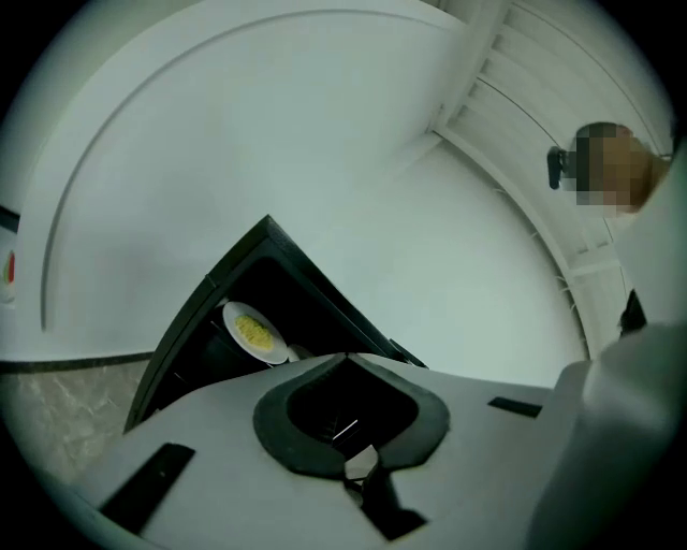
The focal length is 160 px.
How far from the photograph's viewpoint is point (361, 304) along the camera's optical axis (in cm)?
95.5

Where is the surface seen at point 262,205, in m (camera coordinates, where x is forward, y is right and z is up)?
(0.632, -0.367, 0.297)

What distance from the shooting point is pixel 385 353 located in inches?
10.43

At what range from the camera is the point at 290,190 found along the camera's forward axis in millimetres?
694

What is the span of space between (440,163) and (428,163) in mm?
132

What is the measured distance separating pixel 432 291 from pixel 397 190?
0.767 metres

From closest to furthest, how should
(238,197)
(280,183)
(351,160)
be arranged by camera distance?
(238,197)
(280,183)
(351,160)

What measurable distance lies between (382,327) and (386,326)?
0.027m

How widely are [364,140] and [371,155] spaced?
0.598 ft

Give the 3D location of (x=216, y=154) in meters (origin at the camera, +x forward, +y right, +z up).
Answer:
(0.339, -0.387, 0.356)

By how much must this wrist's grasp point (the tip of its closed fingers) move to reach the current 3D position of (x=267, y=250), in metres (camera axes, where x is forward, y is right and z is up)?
(0.062, -0.097, 0.079)

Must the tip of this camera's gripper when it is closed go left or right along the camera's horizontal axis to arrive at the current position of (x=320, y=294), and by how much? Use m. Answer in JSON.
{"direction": "left", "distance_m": 0.043}

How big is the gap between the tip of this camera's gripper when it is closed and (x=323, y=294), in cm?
11.7

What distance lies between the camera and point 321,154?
2.158 feet

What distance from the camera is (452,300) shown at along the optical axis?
0.963m

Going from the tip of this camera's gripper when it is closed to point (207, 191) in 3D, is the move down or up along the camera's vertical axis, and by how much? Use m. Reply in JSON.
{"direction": "up", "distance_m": 0.323}

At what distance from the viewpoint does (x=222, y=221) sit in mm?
525

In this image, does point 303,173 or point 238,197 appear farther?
point 303,173

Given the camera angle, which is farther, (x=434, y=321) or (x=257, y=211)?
(x=434, y=321)

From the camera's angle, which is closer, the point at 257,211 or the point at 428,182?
the point at 257,211

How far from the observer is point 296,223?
0.906 meters

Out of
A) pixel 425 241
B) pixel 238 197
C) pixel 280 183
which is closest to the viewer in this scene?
pixel 238 197

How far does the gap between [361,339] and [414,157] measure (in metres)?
1.531

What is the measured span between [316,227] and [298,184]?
1.112 ft

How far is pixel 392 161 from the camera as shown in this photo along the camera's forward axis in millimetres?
1116

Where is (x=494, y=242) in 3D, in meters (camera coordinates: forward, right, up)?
(1.045, 1.212, 0.258)

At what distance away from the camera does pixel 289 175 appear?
2.050ft
